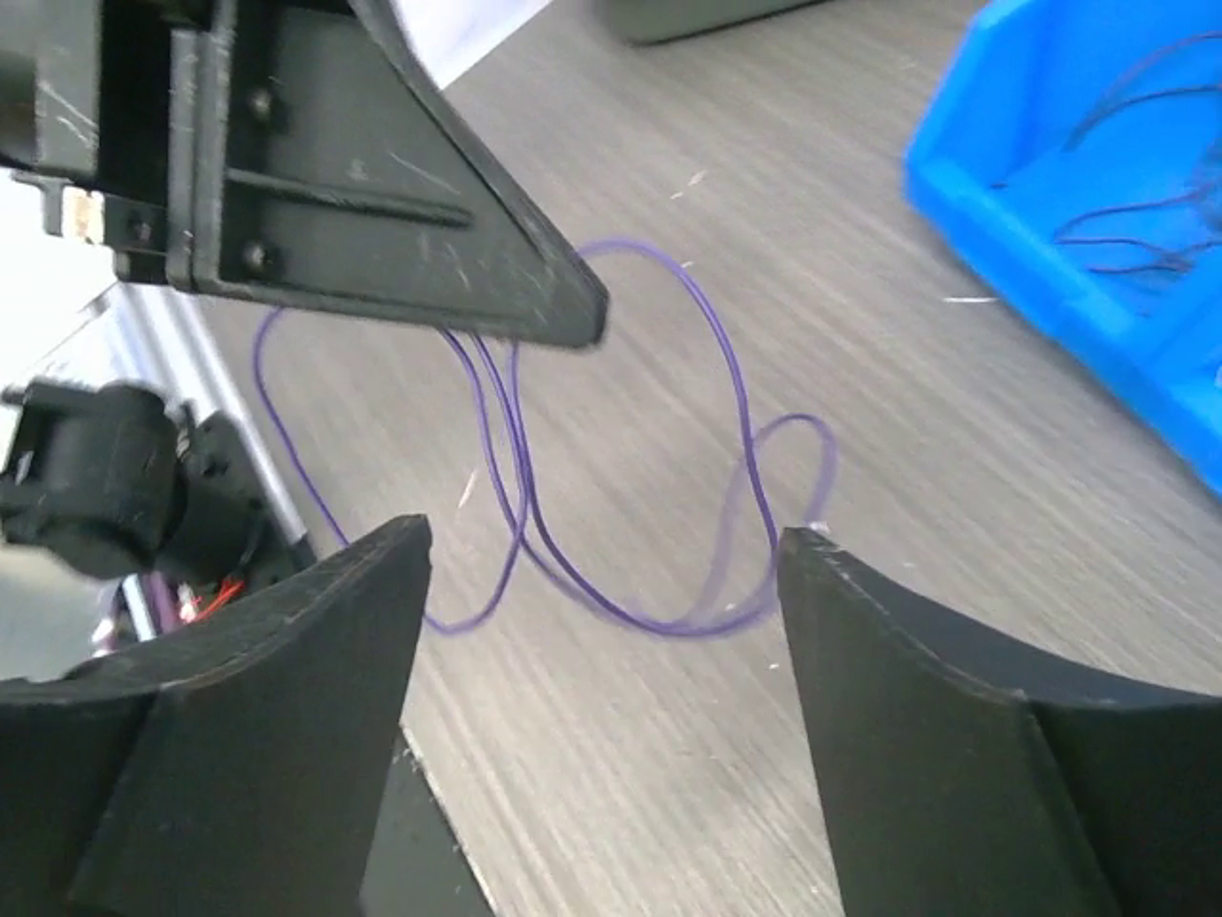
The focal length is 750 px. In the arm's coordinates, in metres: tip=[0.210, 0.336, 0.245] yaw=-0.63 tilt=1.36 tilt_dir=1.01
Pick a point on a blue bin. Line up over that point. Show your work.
Blue bin: pixel (1075, 106)
Where the gripper would land: (765, 712)
Error right in the picture: about 0.189 m
Error up in the picture: about 0.281 m
Picture right, in the arm's axes = (cos(yaw), sin(yaw)) = (cos(-0.63), sin(-0.63)) = (0.808, -0.589)
Picture up, in the arm's axes = (-sin(yaw), cos(yaw)) = (0.589, 0.808)
Move = error right * picture right + error up * picture up = 0.189 * (0.808, -0.589) + 0.281 * (0.589, 0.808) = (0.318, 0.116) m
New position = tip + move = (0.210, 0.336) + (0.318, 0.116) = (0.528, 0.452) m
Distance to move = sqrt(0.318^2 + 0.116^2) = 0.338 m
Already lined up (within 0.02 m)? 0.338 >= 0.02, so no
